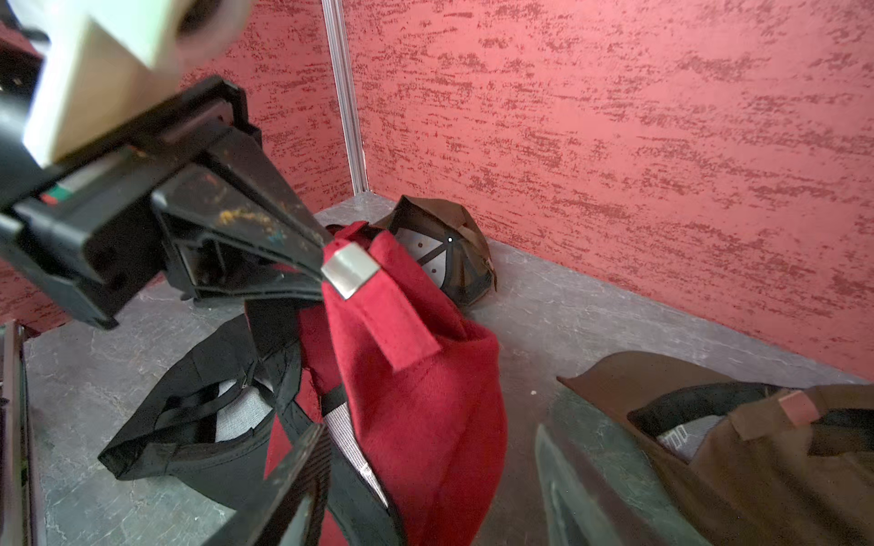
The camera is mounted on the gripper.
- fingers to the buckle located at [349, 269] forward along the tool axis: 0.05 metres.
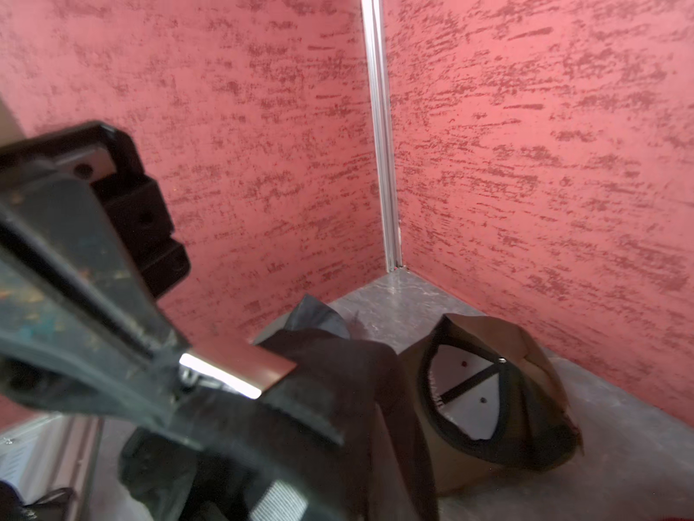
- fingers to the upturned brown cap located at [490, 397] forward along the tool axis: 0.26 metres.
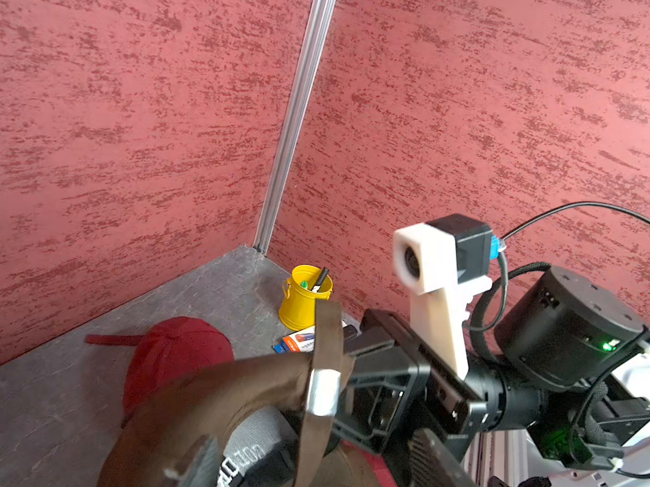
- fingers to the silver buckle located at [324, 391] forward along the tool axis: 0.06 metres.
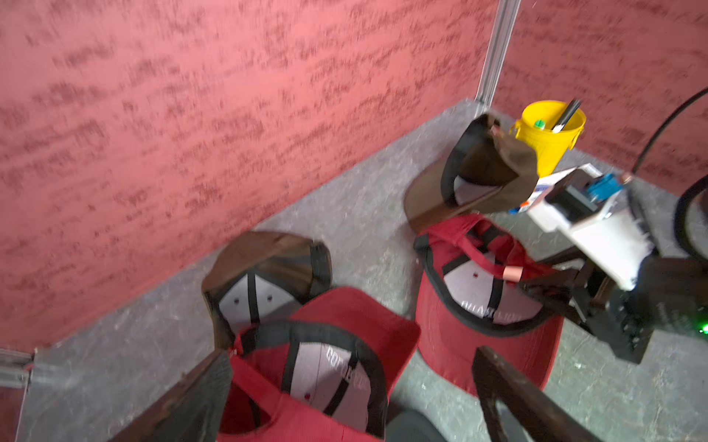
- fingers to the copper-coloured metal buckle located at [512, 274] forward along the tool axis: 0.20 metres.
